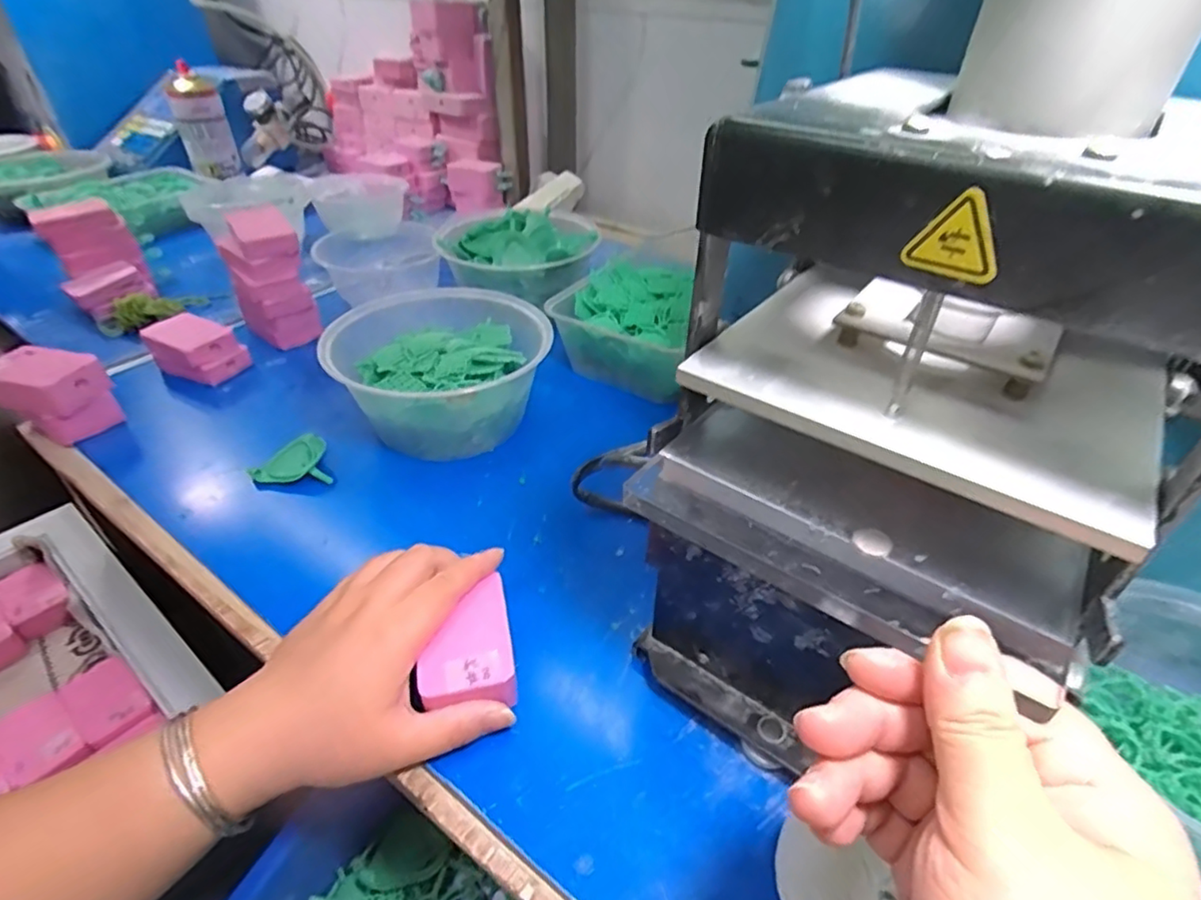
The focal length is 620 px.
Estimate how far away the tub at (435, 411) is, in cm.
49.0
